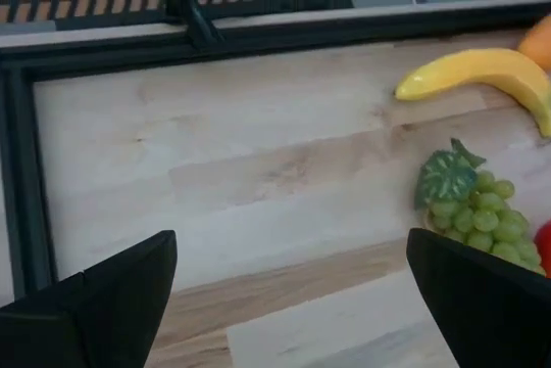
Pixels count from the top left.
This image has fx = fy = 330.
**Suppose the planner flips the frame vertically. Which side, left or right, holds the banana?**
right

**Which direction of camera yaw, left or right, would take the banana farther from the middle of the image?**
left

